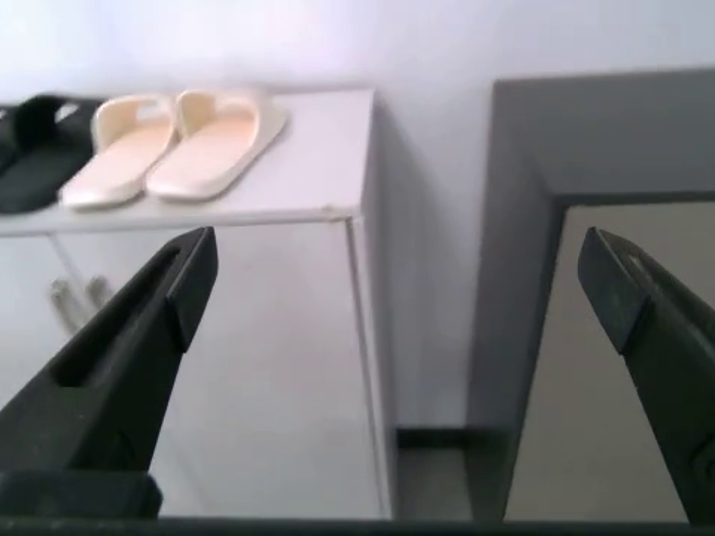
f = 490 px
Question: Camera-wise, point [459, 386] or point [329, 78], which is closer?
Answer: Point [329, 78] is closer.

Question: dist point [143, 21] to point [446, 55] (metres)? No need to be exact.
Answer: roughly 0.42m

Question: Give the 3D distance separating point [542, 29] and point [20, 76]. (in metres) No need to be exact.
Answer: Somewhere around 0.75m.

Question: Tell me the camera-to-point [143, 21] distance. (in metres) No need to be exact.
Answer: Somewhere near 0.66m.

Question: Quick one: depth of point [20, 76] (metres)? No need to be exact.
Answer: The depth is 0.71m.

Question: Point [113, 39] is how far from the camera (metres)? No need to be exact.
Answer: Approximately 0.67m.

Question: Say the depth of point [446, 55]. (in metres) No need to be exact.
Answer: Roughly 0.68m.

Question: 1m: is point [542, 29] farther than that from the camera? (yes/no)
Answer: No.

